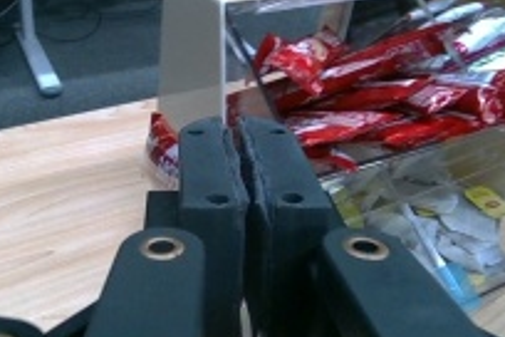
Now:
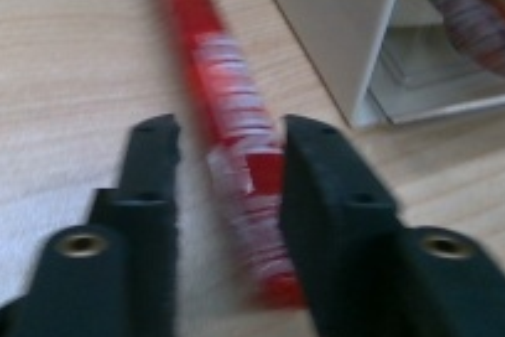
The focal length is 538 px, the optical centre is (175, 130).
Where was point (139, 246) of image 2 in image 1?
on the gripper
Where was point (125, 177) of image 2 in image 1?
on the gripper
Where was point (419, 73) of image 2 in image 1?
out of view
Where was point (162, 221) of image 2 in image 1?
on the gripper
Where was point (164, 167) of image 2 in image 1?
on the gripper
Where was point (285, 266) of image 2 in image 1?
out of view
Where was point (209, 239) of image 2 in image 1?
out of view
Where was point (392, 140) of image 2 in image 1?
out of view
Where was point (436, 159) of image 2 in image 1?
out of view
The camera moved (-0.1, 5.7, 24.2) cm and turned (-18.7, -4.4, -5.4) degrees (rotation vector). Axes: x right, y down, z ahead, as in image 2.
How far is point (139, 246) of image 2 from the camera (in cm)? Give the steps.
In image 1: it moves with the camera, so can't triangulate
Estimated depth ≈ 7.7 cm
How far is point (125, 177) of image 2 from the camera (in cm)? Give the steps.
In image 1: it moves with the camera, so can't triangulate
Estimated depth ≈ 8.4 cm
